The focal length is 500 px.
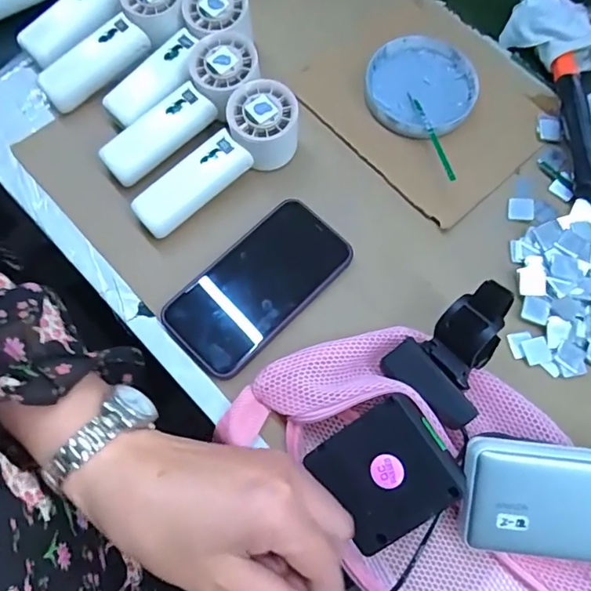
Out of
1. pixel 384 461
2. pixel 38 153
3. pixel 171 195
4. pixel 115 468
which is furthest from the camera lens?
pixel 38 153

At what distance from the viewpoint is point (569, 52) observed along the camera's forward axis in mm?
485

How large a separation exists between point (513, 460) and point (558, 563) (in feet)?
0.282

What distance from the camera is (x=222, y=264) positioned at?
1.308 feet

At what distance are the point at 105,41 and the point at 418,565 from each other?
492 mm

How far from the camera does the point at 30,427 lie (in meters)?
0.239

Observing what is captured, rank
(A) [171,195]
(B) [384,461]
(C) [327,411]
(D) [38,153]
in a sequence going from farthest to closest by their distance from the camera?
(D) [38,153] > (A) [171,195] > (C) [327,411] > (B) [384,461]

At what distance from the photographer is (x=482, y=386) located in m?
0.371

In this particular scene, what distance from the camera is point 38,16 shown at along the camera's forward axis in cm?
46.0

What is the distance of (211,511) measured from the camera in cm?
22.5

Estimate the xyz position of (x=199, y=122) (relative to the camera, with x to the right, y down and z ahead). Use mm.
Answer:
(-81, -146, 423)

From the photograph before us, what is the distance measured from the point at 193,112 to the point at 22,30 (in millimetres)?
190

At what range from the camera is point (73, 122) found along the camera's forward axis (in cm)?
45.8

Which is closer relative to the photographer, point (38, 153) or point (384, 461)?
point (384, 461)

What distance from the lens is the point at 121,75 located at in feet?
1.482

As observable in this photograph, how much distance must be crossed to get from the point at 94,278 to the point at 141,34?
0.730 ft

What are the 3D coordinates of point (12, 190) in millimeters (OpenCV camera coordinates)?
(-245, -91, 434)

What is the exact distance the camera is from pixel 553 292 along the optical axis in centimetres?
40.5

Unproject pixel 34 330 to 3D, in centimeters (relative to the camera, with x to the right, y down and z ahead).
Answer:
(-13.8, 1.9, 26.6)

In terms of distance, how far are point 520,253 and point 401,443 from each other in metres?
0.209

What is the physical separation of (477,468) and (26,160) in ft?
1.479

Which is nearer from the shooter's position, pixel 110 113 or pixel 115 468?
pixel 115 468

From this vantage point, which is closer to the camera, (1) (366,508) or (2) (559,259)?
(1) (366,508)
